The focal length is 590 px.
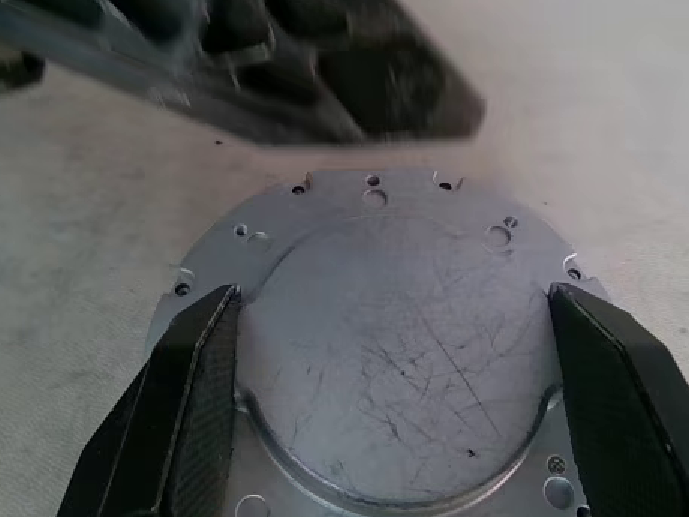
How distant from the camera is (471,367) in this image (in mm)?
98

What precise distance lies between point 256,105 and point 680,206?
4.69 inches

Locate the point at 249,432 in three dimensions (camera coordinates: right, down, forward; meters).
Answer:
(-0.015, 0.027, 0.094)

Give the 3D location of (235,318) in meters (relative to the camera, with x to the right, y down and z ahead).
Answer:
(-0.018, 0.010, 0.101)

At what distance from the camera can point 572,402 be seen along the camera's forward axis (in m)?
0.10

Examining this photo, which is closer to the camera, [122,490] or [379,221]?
[122,490]

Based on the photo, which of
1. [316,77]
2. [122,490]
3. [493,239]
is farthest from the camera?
[493,239]

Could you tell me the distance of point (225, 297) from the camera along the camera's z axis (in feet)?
0.33

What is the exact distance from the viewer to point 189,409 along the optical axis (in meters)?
0.07

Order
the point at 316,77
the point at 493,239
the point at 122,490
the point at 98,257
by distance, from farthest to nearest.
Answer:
the point at 98,257, the point at 493,239, the point at 316,77, the point at 122,490

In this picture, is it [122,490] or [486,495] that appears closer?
[122,490]

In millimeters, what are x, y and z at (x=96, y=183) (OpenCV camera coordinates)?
(-68, -21, 159)

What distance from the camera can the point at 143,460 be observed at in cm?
6.6

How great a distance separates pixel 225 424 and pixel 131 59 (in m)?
0.05

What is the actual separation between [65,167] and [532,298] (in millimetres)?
129

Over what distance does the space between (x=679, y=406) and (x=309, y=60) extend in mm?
65

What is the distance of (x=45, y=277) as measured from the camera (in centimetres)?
14.6

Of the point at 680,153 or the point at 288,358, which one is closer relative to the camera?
the point at 288,358

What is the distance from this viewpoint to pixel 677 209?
0.16 meters

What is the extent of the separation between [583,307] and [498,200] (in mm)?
33

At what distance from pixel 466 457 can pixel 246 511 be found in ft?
0.11

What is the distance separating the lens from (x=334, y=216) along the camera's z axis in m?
0.11

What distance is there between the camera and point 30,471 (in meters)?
0.12
